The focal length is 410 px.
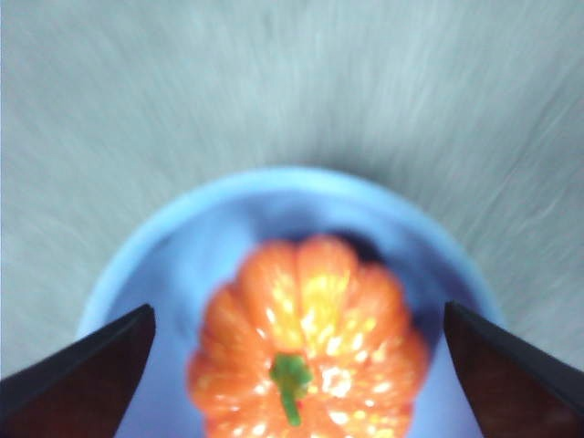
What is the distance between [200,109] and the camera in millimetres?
178

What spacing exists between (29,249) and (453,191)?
183 mm

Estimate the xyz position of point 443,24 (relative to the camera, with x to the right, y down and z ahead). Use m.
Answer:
(0.059, -0.080, 0.171)

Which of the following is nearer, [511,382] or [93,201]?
[511,382]

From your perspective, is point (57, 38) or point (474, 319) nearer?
point (474, 319)

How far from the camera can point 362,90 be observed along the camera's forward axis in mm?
173

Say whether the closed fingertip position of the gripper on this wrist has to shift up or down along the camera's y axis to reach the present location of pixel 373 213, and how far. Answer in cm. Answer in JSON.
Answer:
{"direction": "up", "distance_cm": 3.1}

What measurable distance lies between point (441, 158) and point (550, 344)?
3.38 inches

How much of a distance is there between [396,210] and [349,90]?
0.07 metres

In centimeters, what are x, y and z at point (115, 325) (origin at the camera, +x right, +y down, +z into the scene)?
(-4.7, 2.8, 10.6)

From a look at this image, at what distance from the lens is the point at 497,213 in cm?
16.8

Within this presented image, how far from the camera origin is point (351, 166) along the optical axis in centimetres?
17.3

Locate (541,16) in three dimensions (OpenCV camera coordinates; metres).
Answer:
(0.099, -0.082, 0.168)

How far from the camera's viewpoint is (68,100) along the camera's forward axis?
0.18 m

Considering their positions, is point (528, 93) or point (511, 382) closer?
point (511, 382)

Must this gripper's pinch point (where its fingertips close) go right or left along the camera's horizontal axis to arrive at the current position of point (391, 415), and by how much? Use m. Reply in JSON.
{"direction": "right", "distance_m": 0.028}

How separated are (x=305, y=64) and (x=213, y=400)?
0.438ft

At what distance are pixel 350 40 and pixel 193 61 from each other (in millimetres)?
68

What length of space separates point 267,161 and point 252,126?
0.65 inches

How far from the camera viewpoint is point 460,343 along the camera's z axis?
11.1 centimetres

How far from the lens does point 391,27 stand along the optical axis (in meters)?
0.17

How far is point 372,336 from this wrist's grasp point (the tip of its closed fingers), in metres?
0.02

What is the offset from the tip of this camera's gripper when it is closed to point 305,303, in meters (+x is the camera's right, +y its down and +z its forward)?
(0.001, -0.004, 0.002)

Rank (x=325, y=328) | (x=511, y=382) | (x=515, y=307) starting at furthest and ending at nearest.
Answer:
(x=515, y=307)
(x=325, y=328)
(x=511, y=382)

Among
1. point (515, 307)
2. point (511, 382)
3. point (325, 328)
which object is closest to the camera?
point (511, 382)

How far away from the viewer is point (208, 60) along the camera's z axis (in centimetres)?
17.8

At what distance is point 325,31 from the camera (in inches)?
6.86
